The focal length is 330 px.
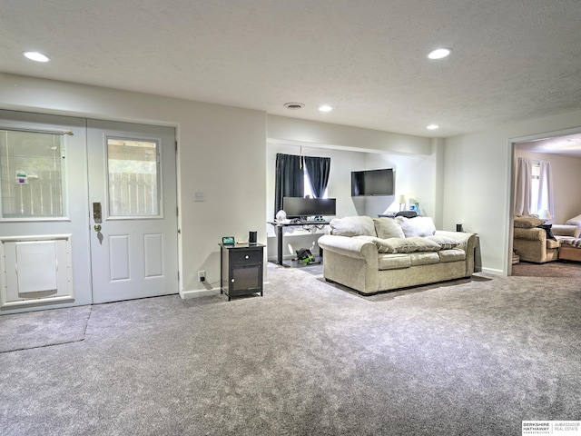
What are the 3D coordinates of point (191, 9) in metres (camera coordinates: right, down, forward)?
(-0.61, -1.28, 2.01)

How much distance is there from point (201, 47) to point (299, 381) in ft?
8.27

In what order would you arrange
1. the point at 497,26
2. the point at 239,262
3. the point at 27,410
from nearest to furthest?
the point at 27,410 → the point at 497,26 → the point at 239,262

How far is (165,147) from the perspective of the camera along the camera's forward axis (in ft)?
12.9

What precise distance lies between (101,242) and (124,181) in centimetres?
74

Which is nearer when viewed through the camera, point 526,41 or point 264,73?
point 526,41

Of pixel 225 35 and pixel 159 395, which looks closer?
pixel 159 395

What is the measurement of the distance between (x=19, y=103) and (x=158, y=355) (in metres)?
2.73

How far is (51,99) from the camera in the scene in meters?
3.22

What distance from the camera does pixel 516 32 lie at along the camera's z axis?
2240 millimetres

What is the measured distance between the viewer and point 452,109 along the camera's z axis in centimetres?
417

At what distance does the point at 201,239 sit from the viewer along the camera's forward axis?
4012 millimetres

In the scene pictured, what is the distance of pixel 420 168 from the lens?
633cm

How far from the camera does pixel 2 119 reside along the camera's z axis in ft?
10.6

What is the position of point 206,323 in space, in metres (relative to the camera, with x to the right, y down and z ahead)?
(-0.81, 1.02, 3.13)

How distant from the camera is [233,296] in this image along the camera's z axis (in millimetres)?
3922

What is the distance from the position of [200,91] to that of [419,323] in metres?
3.28

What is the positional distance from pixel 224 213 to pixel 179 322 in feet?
4.79

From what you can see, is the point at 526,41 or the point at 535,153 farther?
the point at 535,153

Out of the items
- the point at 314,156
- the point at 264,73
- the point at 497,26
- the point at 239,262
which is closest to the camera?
the point at 497,26

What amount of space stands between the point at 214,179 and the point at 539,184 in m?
7.77

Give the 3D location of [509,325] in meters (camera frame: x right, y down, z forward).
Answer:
(2.08, 1.02, 3.09)

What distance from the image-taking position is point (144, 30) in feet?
7.42
